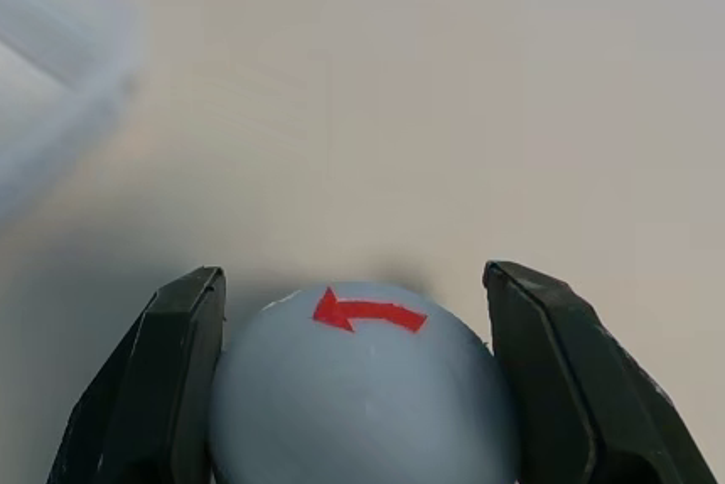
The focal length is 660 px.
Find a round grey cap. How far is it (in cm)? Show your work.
Position in the image: (363, 408)
Endpoints: (211, 419), (511, 419)
Apparent size = 511 - 211 = 300 px
Physical size ≈ 4.8 cm
Depth = focal length · physical size / apparent size = 660 · 4.8 / 300 = 10.6 cm
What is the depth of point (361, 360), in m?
0.104
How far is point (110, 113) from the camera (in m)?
0.178
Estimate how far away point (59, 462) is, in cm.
7.9
